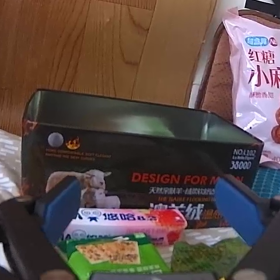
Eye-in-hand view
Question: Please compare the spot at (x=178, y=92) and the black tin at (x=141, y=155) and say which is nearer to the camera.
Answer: the black tin at (x=141, y=155)

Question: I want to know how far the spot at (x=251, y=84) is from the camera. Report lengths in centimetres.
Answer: ~43.3 cm

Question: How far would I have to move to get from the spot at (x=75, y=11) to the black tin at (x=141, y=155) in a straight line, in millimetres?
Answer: ~249 mm

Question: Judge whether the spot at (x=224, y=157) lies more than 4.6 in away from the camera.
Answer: yes

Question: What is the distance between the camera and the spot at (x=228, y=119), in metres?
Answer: ~0.503 m

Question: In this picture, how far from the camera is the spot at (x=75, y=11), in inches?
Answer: ~15.6 in

